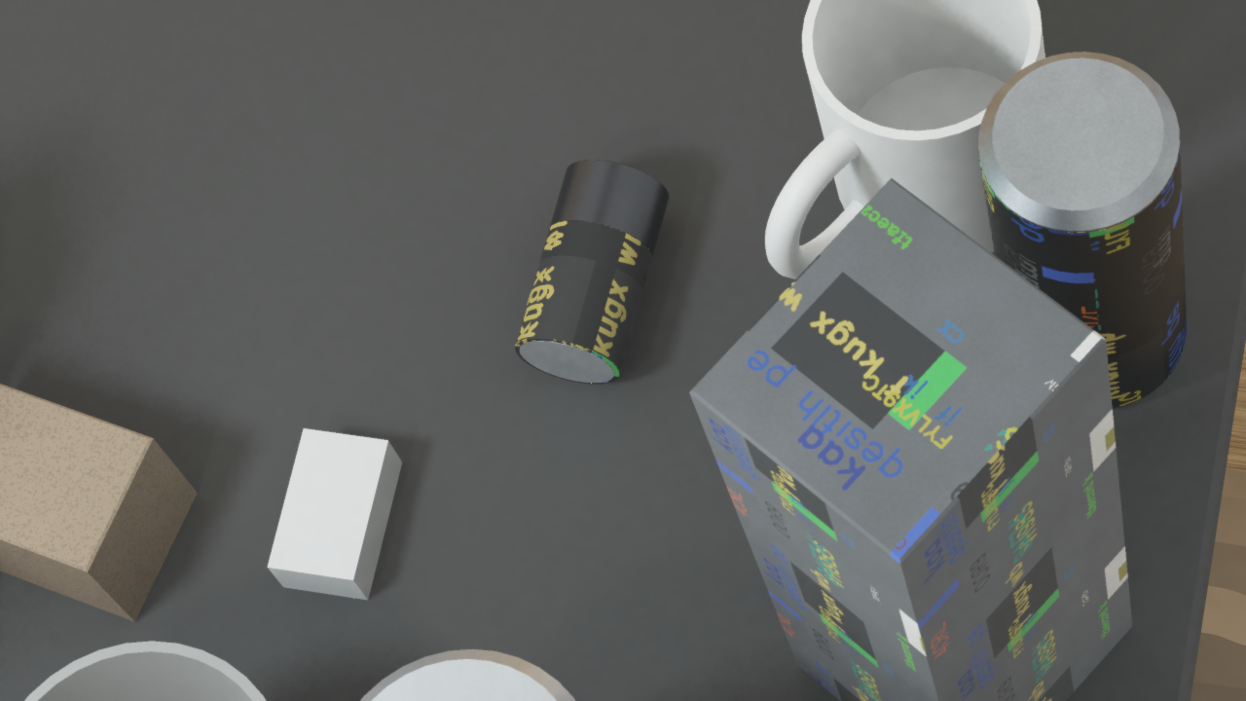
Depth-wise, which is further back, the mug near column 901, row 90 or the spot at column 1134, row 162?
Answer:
The mug near column 901, row 90
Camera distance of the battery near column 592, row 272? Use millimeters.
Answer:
996 millimeters
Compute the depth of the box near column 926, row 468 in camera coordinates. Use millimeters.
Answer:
761 millimeters
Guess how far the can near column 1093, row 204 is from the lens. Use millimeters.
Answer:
866 millimeters
